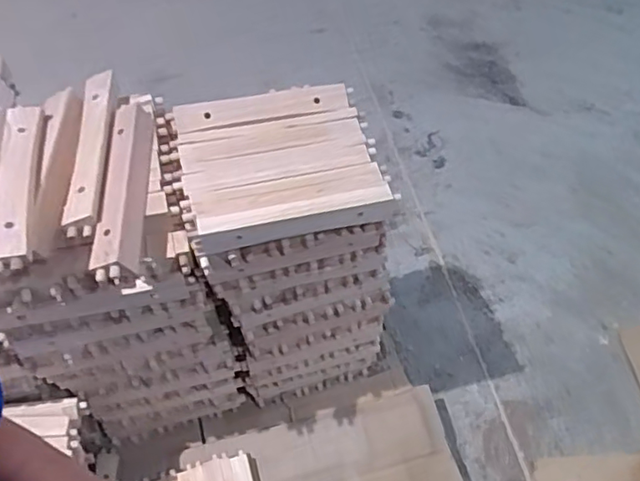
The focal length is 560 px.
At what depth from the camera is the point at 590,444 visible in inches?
46.87

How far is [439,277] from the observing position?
4.852 ft

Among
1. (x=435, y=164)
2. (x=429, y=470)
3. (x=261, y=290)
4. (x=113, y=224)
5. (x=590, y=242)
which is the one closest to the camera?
(x=113, y=224)

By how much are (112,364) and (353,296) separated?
1.291 feet

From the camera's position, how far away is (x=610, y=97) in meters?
1.912

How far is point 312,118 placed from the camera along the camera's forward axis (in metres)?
0.835

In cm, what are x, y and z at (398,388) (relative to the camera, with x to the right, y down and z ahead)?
(17.4, 32.5, 119.6)

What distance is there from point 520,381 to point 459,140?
83.0 centimetres

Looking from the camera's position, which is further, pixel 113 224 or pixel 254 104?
pixel 254 104

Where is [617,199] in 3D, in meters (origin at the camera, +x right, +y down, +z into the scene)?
(0.916, -0.127, 1.674)

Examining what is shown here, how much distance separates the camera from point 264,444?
3.709 ft

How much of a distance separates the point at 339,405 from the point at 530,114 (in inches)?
48.60

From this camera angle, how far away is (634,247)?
5.104 feet

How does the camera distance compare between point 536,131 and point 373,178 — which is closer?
point 373,178

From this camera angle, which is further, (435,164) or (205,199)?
(435,164)

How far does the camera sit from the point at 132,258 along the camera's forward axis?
727 millimetres

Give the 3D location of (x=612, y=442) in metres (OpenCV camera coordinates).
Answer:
(0.670, 0.459, 1.187)

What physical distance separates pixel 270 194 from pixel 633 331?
111.5 cm

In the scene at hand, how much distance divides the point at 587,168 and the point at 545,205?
23.7cm

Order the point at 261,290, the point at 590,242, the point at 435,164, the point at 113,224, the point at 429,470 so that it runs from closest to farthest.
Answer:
1. the point at 113,224
2. the point at 261,290
3. the point at 429,470
4. the point at 590,242
5. the point at 435,164

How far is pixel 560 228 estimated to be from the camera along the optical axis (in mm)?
1586

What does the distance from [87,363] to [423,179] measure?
3.651 ft

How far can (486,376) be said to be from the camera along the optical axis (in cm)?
131.1
